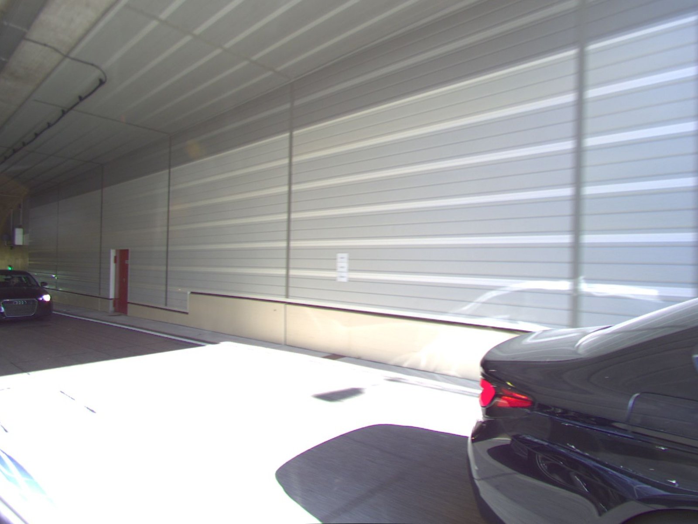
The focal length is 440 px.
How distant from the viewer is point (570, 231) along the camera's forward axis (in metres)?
4.67

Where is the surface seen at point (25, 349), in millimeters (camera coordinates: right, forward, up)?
(-5971, 8254, -1576)

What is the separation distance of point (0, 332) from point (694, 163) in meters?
13.4

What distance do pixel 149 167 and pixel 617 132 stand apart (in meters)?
11.7

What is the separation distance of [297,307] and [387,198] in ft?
8.70

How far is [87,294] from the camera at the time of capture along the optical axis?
51.3ft

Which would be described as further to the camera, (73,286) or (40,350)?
(73,286)

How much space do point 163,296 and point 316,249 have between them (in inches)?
235

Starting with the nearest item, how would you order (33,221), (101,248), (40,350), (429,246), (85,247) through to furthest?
(429,246)
(40,350)
(101,248)
(85,247)
(33,221)

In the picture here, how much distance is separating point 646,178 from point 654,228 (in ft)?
1.59

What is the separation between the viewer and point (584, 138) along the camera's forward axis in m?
4.60

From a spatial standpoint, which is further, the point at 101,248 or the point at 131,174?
the point at 101,248

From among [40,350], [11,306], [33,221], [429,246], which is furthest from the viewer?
[33,221]

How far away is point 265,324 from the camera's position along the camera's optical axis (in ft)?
27.7

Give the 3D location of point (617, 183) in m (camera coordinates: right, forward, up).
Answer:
(2.73, 4.32, 0.77)

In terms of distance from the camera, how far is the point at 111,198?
1423 cm

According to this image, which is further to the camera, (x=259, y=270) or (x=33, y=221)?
(x=33, y=221)

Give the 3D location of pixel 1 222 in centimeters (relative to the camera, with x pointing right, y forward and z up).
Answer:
(-2018, 2597, 225)

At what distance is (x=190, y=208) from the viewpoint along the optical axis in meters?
10.6

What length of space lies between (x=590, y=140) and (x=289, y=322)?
5503 millimetres

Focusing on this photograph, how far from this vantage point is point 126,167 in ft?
44.4

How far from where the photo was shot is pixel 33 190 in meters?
19.5

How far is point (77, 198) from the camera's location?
1669cm
